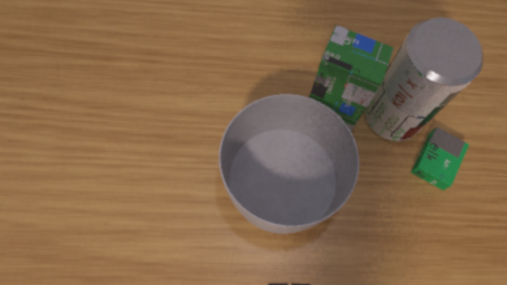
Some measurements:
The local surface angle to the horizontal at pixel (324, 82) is 90 degrees.
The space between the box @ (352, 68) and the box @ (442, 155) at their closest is 77 millimeters.
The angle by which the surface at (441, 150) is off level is 0 degrees.
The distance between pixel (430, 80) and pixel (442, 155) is 117 millimeters.
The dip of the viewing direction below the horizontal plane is 67 degrees.
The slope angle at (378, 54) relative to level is 0 degrees.
